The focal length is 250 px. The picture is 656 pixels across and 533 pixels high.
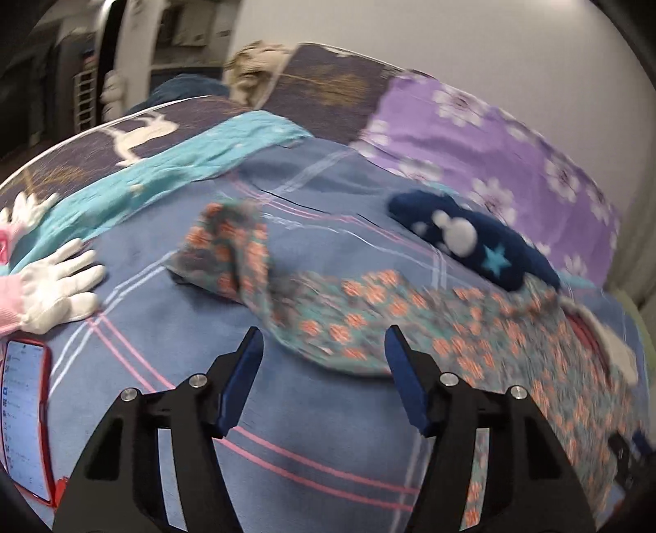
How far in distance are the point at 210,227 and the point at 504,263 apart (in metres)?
0.43

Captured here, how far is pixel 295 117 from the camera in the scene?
3.054 feet

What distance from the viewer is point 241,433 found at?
0.13m

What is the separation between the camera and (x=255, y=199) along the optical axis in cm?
40.8

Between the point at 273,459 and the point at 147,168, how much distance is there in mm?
449

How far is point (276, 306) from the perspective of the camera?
0.743 feet

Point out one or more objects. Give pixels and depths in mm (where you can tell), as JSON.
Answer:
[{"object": "red-cased phone", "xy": [24, 422]}, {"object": "cuff", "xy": [229, 246], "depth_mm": 219}]

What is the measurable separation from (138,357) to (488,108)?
128.7 centimetres

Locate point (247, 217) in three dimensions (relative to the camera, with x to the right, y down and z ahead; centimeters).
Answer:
(-6.4, -4.1, 20.0)

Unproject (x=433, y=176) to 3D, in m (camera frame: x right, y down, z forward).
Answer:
(0.405, -0.336, 0.840)

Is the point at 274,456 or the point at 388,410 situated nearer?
the point at 274,456

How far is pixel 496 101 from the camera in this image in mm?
752

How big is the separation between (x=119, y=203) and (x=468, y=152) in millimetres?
1074

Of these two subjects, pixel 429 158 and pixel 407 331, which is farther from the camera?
pixel 429 158

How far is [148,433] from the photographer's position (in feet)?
0.17

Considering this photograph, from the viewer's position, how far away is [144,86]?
1498 mm

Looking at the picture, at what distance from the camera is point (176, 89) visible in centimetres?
67.9

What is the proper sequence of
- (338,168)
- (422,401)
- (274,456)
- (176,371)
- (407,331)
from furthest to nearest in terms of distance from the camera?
(338,168) → (407,331) → (176,371) → (274,456) → (422,401)
